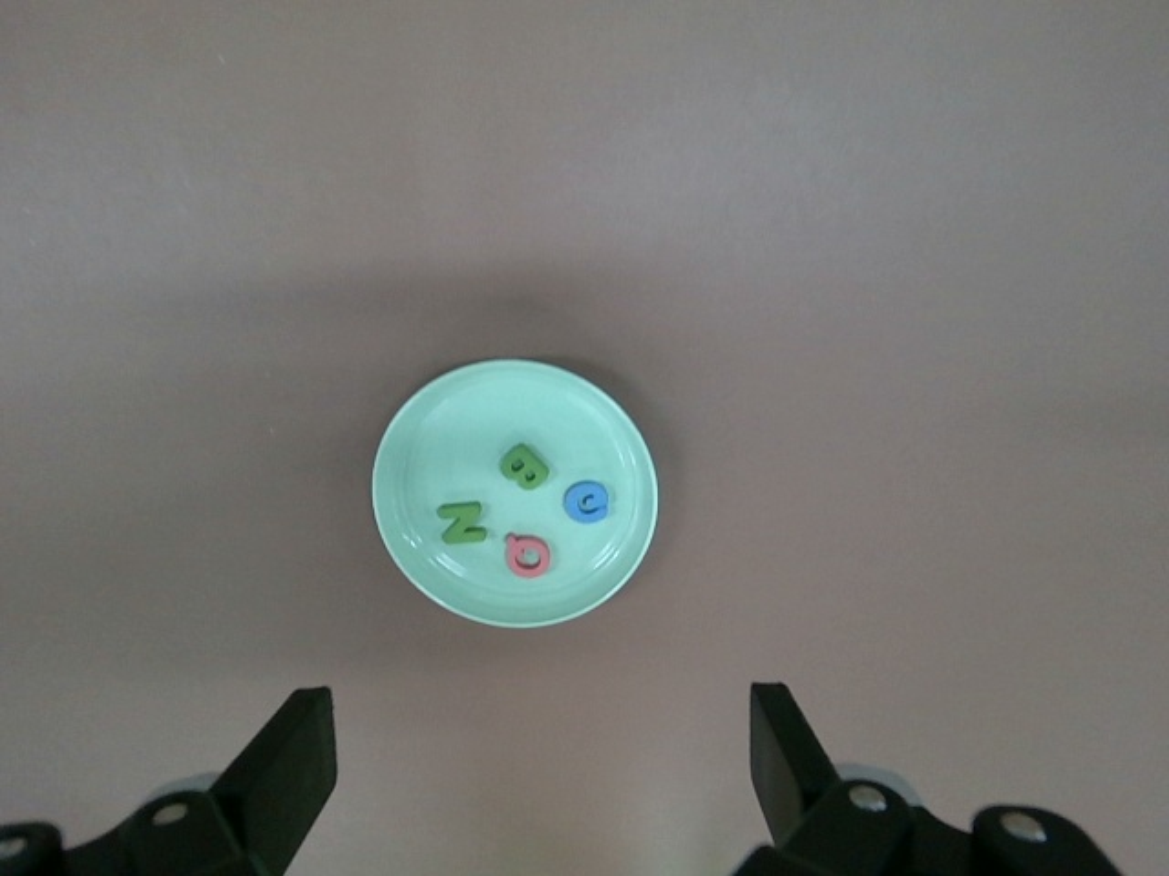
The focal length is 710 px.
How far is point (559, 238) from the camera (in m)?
0.46
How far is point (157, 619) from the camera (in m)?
0.56
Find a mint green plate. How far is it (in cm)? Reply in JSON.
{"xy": [457, 488], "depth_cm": 51.3}
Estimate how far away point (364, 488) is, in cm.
52.1
